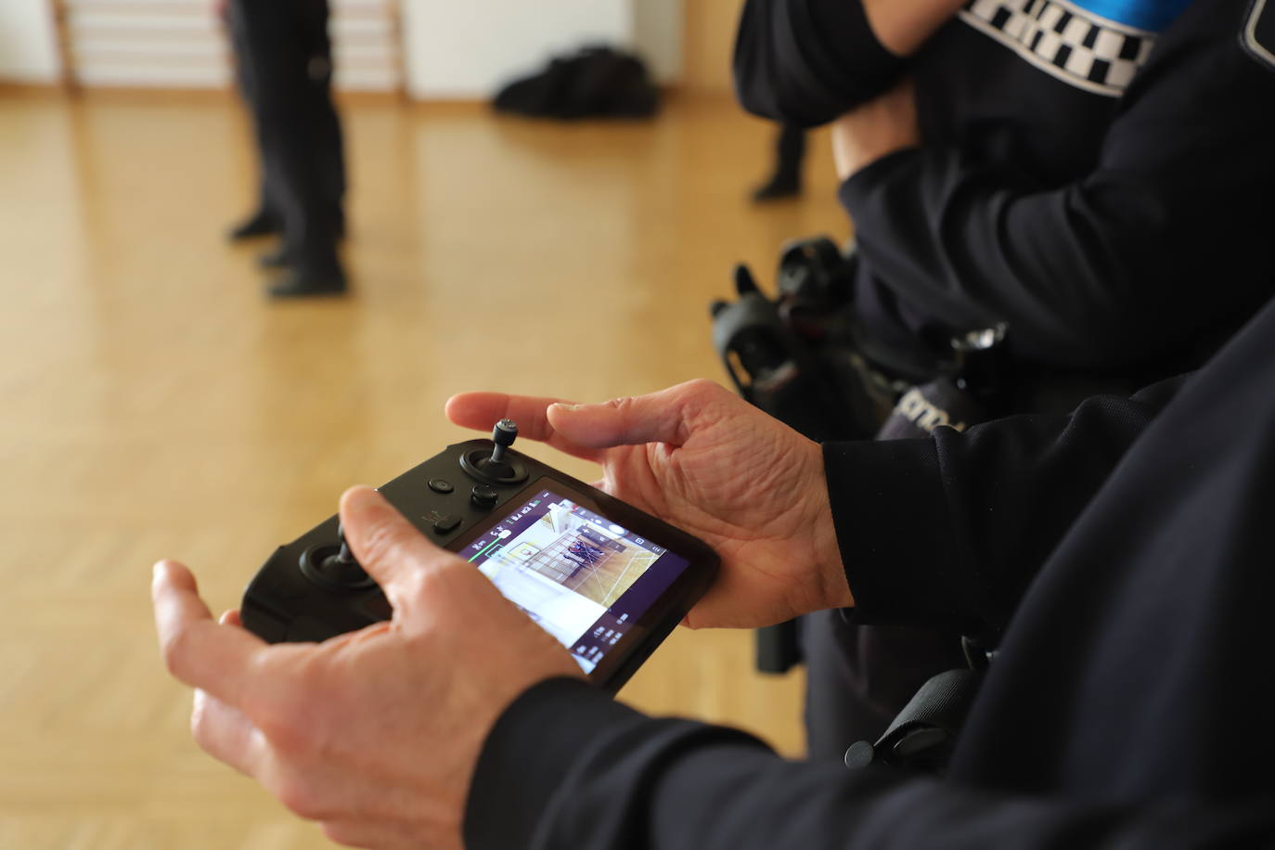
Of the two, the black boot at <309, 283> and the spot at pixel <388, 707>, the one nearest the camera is the spot at pixel <388, 707>.
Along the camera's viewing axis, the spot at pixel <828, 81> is 1.83 m out.
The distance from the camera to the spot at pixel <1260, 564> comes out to 1.06 m.
